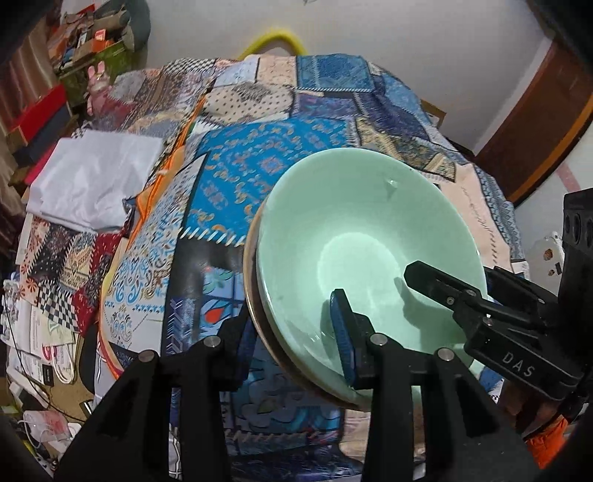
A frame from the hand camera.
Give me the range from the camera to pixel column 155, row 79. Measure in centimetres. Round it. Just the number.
60

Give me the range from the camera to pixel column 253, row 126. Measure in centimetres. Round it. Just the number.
33

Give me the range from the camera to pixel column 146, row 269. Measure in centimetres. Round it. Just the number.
21

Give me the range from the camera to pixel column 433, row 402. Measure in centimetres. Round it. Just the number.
5

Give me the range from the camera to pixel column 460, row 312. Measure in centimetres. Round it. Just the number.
10

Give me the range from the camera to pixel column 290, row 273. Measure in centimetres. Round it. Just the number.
12

